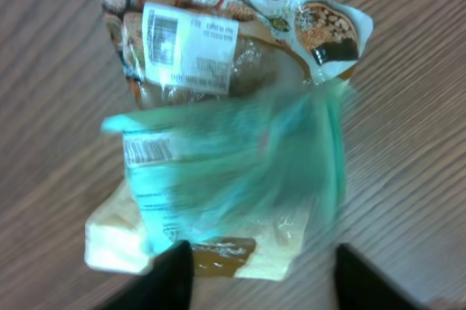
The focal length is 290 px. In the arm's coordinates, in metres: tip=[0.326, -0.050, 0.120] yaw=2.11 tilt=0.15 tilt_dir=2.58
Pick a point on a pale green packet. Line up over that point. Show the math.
Pale green packet: at (229, 159)
Where the gripper would land: (246, 154)
Error right in the image ~ -0.010 m
Error up in the image ~ -0.001 m
Image right, in the arm's axes = (cos(yaw), sin(yaw)) = (cos(2.11), sin(2.11)) = (-0.513, 0.858)
Image up, in the arm's axes = (-sin(yaw), cos(yaw)) = (-0.858, -0.513)
Move = error right * image right + error up * image up = -0.010 * (-0.513, 0.858) + (-0.001) * (-0.858, -0.513) = (0.006, -0.008) m
New position = tip + move = (0.326, -0.050) + (0.006, -0.008) = (0.332, -0.058) m
Distance to move = sqrt(0.006**2 + (-0.008)**2) = 0.010 m
Lined up before moving (within 0.02 m)? 0.010 < 0.02, so yes
